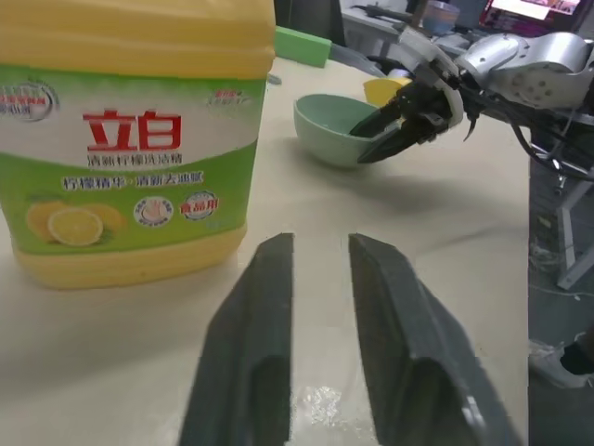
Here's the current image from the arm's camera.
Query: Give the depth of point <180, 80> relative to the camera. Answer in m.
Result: approximately 0.171 metres
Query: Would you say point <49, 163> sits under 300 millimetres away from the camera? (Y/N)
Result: Y
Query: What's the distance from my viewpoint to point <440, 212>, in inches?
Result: approximately 15.9 inches
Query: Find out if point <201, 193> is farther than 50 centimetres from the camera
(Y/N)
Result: N
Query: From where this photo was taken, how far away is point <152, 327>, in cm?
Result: approximately 23.1 centimetres
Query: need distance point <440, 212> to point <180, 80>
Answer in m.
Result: approximately 0.321 metres
